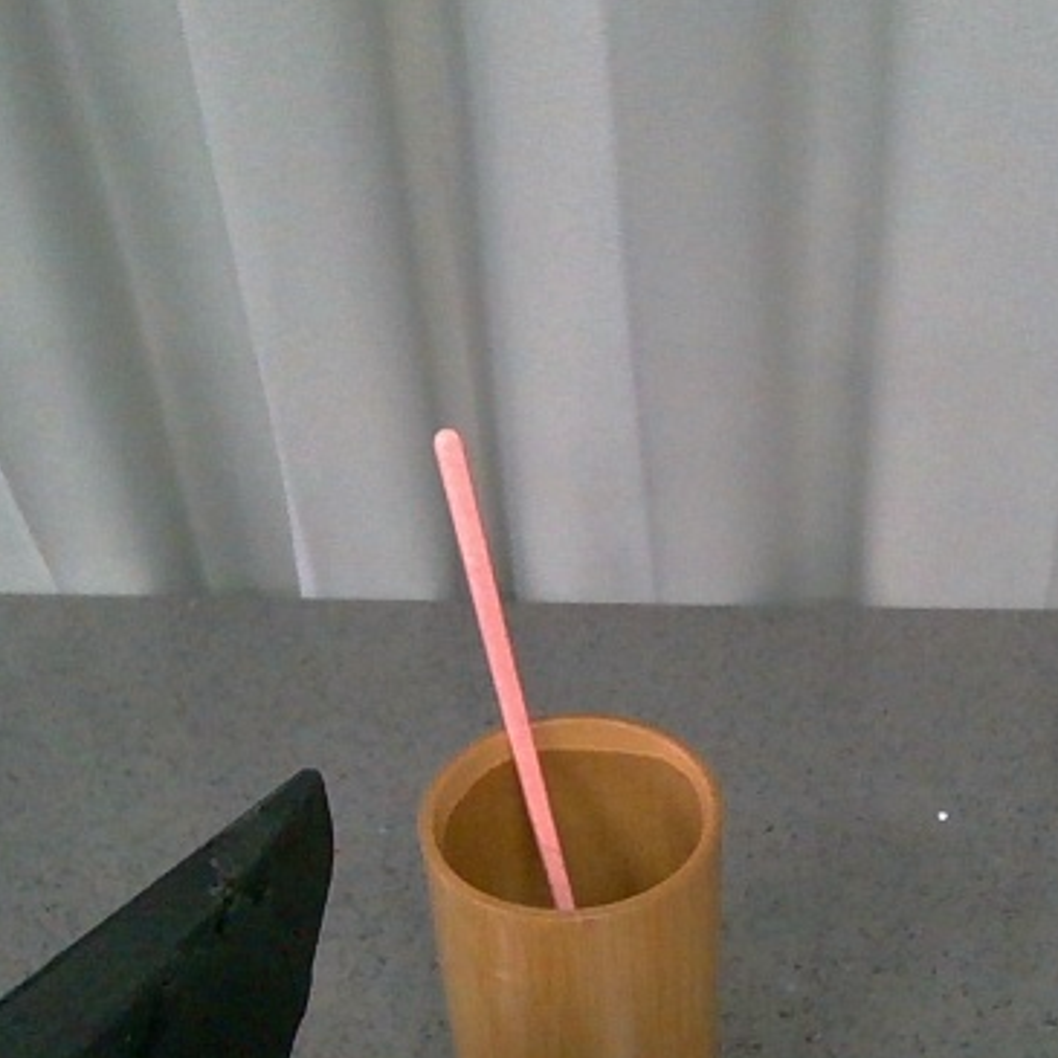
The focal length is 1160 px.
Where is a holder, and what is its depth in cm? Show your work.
Location: (575, 1001)
Edge pixels: (442, 969), (714, 969)
Size in the image = 714 − 442 = 272 px
Physical size ≈ 7.3 cm
Depth = focal length × physical size ÷ size in the image = 1160 × 7.3 ÷ 272 = 31.1 cm
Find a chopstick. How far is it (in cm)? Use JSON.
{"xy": [500, 665], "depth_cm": 33.0}
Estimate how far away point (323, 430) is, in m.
0.590
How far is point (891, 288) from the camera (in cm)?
55.1
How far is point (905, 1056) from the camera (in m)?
0.388
